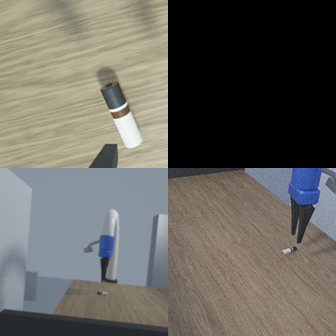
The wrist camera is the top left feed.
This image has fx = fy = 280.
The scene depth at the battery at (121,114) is 20 cm.
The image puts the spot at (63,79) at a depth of 22 cm.
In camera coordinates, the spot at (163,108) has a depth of 21 cm.
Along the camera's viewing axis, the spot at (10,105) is 23 cm out.
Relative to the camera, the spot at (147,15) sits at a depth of 19 cm.
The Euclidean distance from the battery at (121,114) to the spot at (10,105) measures 9 cm.
